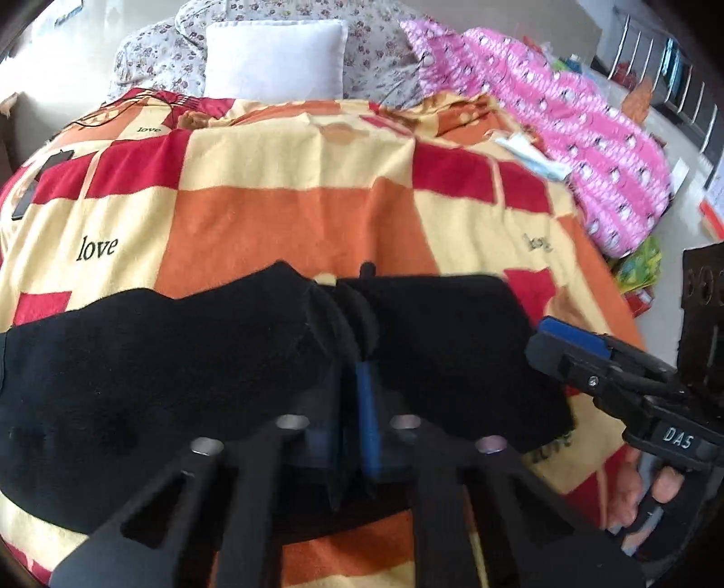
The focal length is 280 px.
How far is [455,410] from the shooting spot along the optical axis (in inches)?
4.85

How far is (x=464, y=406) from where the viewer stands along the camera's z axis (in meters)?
0.124

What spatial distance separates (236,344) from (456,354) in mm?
113

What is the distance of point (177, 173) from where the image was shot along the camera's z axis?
20.5 centimetres

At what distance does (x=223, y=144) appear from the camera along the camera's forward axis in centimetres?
21.9

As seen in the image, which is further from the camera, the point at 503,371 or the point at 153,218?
the point at 153,218

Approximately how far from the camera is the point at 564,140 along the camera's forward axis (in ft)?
1.978

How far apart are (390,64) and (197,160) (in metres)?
0.845

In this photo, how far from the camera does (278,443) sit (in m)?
0.067

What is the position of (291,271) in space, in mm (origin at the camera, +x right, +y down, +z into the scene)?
(-35, -15, 167)

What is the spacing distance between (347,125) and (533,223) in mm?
301

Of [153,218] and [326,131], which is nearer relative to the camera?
[153,218]

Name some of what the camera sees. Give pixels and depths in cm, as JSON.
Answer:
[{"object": "black pants", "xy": [180, 353], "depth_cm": 11.7}, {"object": "patchwork blanket", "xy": [289, 217], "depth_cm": 22.8}]

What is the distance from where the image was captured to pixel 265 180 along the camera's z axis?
0.763 ft

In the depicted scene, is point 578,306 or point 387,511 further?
point 578,306

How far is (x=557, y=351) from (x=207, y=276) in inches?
8.71

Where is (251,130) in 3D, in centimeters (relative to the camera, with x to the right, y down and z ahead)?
(-9.5, -16.3, 22.8)

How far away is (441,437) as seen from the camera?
0.228 ft
